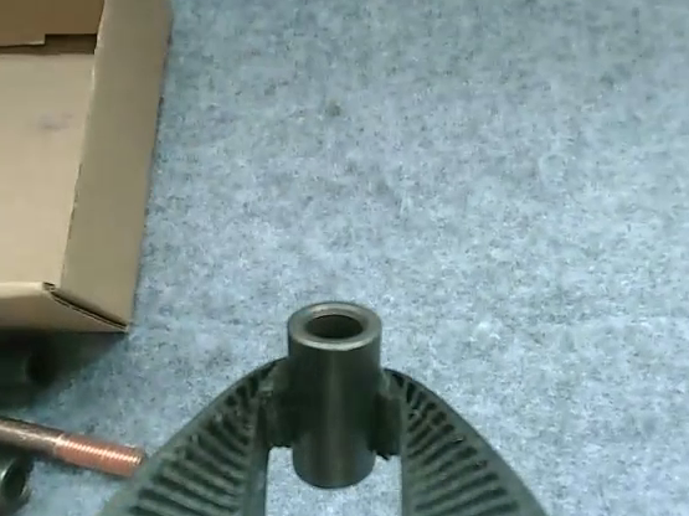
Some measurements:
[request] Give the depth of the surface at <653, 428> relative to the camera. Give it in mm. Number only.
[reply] 184
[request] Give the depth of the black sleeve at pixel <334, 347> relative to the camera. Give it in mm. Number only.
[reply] 108
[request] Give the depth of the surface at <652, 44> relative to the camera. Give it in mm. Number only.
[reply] 232
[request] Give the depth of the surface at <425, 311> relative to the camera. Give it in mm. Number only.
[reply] 205
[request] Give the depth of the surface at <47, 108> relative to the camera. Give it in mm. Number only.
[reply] 248
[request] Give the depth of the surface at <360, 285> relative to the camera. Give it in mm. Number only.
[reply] 211
